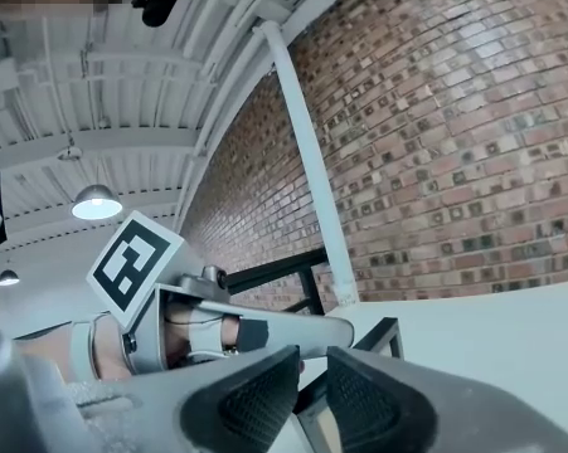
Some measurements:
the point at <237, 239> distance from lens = 188 centimetres
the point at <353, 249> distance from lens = 88 centimetres
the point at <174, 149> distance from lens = 225 centimetres
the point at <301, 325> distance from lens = 11 centimetres
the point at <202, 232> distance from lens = 285 centimetres
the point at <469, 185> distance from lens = 47 centimetres
